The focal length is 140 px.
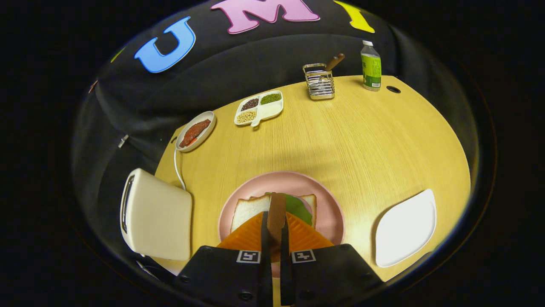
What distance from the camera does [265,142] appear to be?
0.321 m

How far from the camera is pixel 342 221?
161mm

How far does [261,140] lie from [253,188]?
0.470ft

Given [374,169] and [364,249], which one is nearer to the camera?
[364,249]

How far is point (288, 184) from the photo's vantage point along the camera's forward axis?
230 millimetres

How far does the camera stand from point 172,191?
0.215 m

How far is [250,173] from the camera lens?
28.3 cm

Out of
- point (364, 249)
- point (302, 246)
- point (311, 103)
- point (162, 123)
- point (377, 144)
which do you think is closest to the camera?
point (302, 246)

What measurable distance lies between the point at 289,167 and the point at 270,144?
0.082 meters

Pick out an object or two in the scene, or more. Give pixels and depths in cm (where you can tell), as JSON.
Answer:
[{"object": "green leaf", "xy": [299, 207]}, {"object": "white bread slice", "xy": [248, 209]}, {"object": "wooden handle", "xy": [336, 61], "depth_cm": 21.0}, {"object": "white cable", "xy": [176, 167]}, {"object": "white tray", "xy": [405, 227]}, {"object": "cream toaster", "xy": [155, 217]}]

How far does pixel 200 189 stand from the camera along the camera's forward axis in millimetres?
297

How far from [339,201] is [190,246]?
1.084ft

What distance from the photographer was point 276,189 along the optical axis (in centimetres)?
23.1

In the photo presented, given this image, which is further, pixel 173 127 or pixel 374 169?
pixel 173 127

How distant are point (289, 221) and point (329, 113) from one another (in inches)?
11.86

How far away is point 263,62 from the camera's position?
399mm

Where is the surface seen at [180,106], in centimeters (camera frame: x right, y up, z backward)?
(-45.8, 28.8, -50.4)

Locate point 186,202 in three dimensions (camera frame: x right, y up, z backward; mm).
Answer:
(-191, -105, -240)
